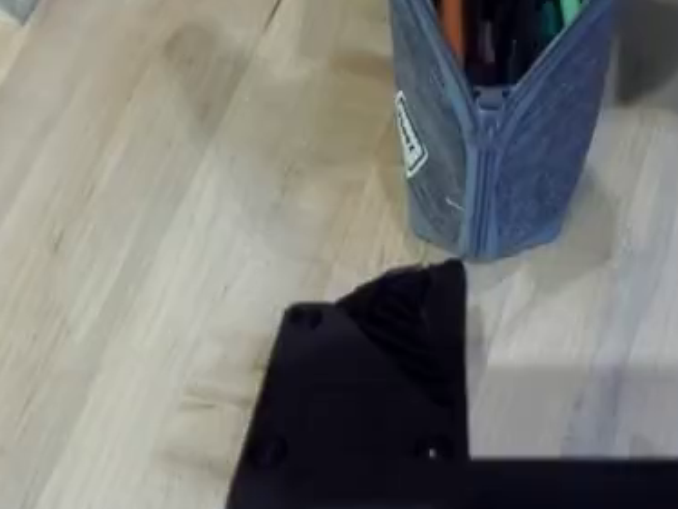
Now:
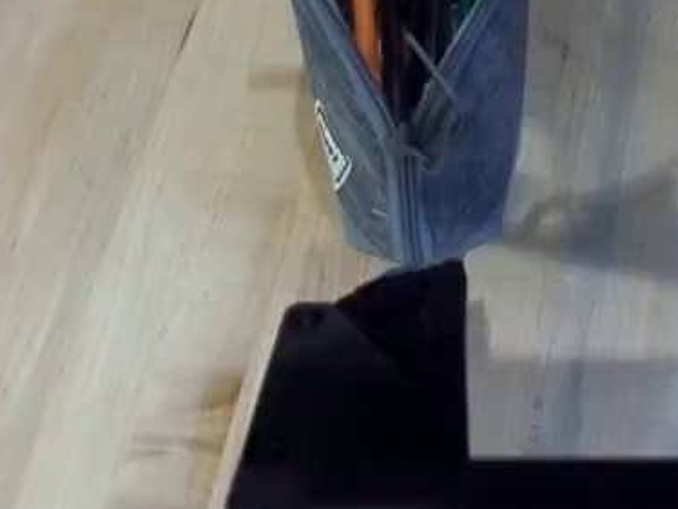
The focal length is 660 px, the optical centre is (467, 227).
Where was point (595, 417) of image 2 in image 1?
[632, 421]
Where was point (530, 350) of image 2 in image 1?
[575, 353]
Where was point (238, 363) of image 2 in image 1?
hidden
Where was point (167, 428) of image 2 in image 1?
[219, 384]
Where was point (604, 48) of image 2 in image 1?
[677, 70]
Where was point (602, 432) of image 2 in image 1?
[637, 440]
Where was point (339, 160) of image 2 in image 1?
[415, 149]
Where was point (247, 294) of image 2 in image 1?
[308, 266]
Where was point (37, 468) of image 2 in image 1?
[92, 406]
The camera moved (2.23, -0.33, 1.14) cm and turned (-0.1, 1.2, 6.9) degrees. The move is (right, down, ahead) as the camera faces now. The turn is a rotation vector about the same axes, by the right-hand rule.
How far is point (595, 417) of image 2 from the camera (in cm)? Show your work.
In image 1: (632, 421)
Lens distortion: small
With the camera's turn undone = (632, 421) rotated by (0.1, -1.2, -6.9) degrees = (639, 398)
Disparity in x = 639 - 595 = 44 px
Pixels from centre = 639 - 467 = 172 px
Depth = (focal length · move right - pixels from centre · move ahead) / disparity = (660 · 2.23 - 172 · 1.14) / 44 = (1471.8 - 196.08) / 44 = 1275.72 / 44 = 29.0 cm
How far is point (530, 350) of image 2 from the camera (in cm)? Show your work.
In image 1: (575, 353)
Lens distortion: small
With the camera's turn undone = (575, 353) rotated by (0.1, -1.2, -6.9) degrees = (575, 338)
Disparity in x = 575 - 530 = 45 px
Pixels from centre = 575 - 467 = 108 px
Depth = (focal length · move right - pixels from centre · move ahead) / disparity = (660 · 2.23 - 108 · 1.14) / 45 = (1471.8 - 123.12) / 45 = 1348.68 / 45 = 30.0 cm
